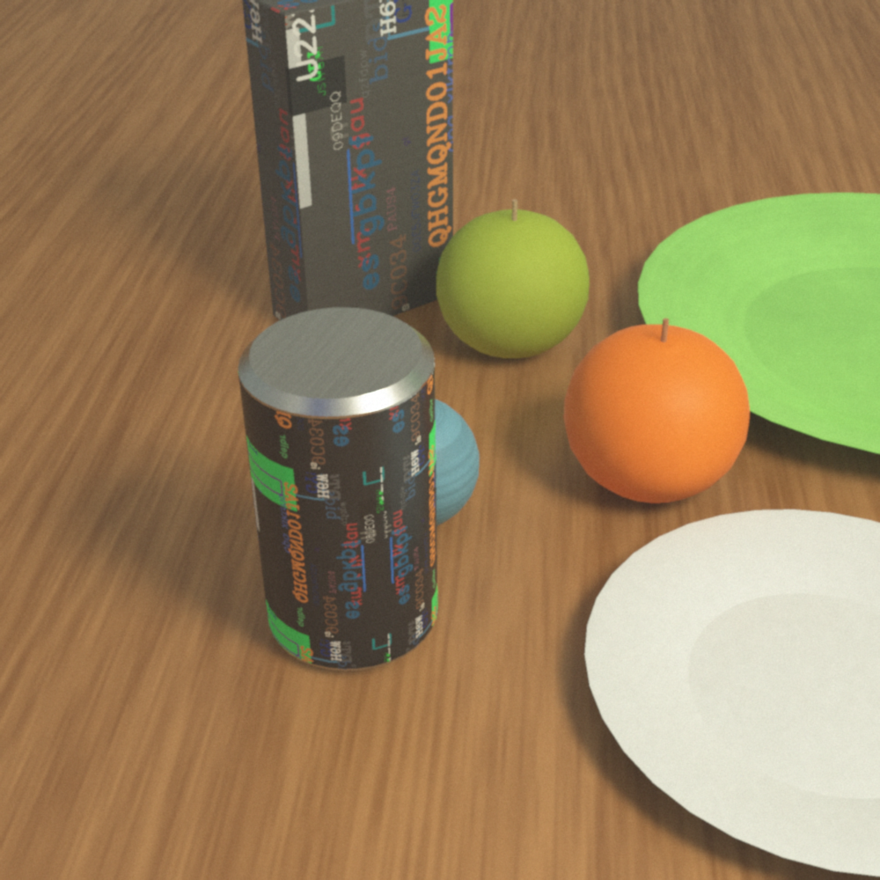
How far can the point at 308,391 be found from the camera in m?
0.408

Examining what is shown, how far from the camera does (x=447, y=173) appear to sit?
0.661 meters

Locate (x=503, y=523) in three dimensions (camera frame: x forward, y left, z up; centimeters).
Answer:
(54.5, -2.7, -3.6)

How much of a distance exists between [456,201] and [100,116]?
29.4cm

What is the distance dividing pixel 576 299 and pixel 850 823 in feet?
0.966

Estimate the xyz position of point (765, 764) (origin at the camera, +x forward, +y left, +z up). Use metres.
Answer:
(0.433, -0.110, -0.110)

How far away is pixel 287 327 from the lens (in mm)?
440

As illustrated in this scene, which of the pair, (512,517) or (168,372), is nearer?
(512,517)

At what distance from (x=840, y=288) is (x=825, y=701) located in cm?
31.2

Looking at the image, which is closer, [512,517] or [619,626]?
[619,626]

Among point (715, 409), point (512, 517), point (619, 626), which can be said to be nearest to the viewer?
point (619, 626)

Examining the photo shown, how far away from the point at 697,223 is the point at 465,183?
0.170 metres

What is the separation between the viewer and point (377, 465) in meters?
0.419

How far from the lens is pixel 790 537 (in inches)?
20.32

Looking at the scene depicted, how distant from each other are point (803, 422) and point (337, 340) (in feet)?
0.791

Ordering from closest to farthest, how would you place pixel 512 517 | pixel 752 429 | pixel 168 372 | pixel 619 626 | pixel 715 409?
pixel 619 626
pixel 715 409
pixel 512 517
pixel 752 429
pixel 168 372

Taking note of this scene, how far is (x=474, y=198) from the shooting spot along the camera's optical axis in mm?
806

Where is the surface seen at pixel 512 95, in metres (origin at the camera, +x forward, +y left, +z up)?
(0.949, -0.054, 0.256)

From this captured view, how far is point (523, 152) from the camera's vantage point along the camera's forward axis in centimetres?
86.3

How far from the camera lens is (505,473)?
0.573 meters

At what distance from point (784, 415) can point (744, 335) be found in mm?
96

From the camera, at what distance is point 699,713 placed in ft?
1.482
